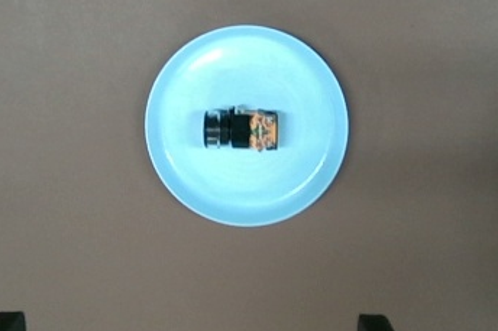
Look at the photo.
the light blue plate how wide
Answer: 18.6 centimetres
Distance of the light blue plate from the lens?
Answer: 51.7 centimetres
